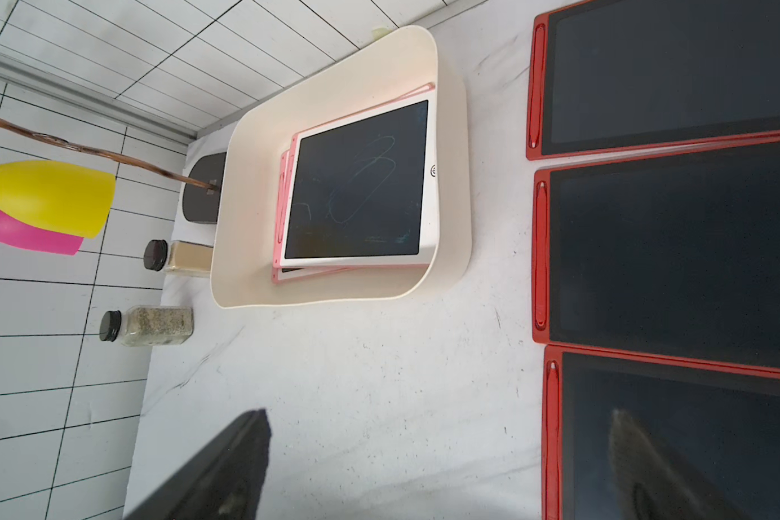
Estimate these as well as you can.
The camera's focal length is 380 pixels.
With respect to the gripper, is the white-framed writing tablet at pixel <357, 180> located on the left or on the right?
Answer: left
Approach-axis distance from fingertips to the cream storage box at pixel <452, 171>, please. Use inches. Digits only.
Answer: 10.5
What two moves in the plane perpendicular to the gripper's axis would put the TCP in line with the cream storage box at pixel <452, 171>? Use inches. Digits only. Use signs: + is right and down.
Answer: (0.4, 1.3)
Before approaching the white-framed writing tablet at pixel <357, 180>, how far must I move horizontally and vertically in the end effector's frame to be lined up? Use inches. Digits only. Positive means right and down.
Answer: (-4.1, 3.4)
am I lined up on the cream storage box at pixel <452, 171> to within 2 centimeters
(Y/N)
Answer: N
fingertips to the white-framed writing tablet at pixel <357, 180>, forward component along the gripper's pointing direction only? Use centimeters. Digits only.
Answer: 37.6
